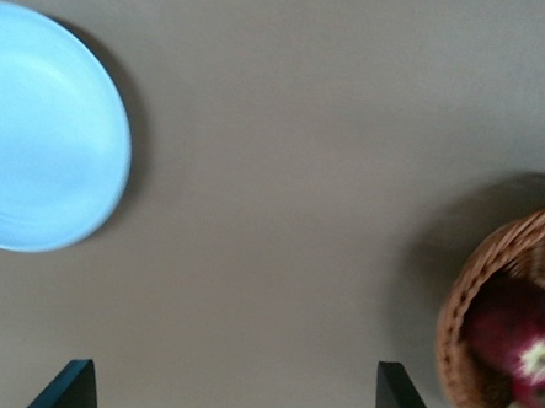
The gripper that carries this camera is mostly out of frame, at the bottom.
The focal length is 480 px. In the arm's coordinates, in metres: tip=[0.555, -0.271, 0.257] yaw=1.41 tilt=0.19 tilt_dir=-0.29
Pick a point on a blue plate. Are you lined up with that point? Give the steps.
Blue plate: at (6, 129)
Going straight down, the gripper lands at: (261, 198)
Error right in the image ≈ -0.213 m
Error up in the image ≈ 0.065 m
Image right, in the arm's axes = (cos(yaw), sin(yaw)) = (cos(1.41), sin(1.41)) = (0.160, 0.987)
Image up, in the arm's axes = (-sin(yaw), cos(yaw)) = (-0.987, 0.160)
Move = error right × image right + error up × image up = -0.213 × (0.160, 0.987) + 0.065 × (-0.987, 0.160) = (-0.098, -0.200) m
New position = tip + move = (0.555, -0.271) + (-0.098, -0.200) = (0.457, -0.471) m
Distance to move = √((-0.098)² + (-0.200)²) = 0.223 m
Lined up (within 0.02 m)? 0.223 ≥ 0.02, so no
